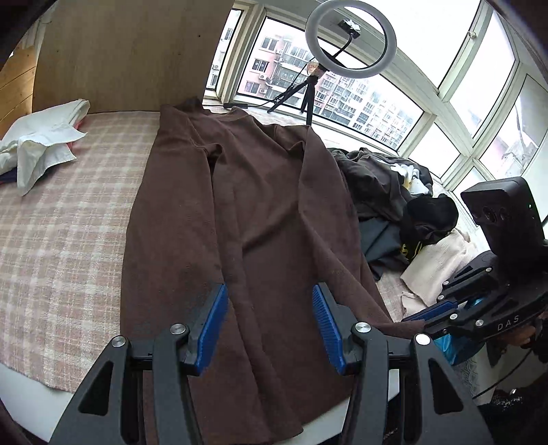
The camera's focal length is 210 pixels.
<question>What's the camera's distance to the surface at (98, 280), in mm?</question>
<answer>155 millimeters</answer>
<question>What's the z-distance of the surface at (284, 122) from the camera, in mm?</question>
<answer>567 millimeters</answer>
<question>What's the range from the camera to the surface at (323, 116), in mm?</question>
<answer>696 millimeters</answer>
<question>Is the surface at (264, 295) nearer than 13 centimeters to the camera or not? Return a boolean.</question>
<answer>False</answer>
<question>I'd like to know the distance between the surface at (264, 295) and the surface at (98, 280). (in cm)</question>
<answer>17.8 centimeters</answer>
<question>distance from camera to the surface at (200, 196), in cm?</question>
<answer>23.0 centimeters</answer>
